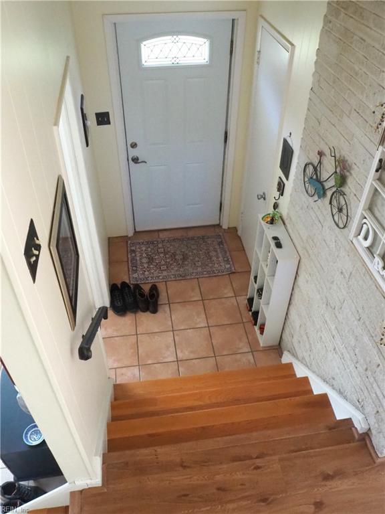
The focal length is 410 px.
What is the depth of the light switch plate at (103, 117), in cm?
362.7
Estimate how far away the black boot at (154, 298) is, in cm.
369.5
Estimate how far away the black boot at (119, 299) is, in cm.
367.2
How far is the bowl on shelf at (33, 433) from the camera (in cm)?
227.5
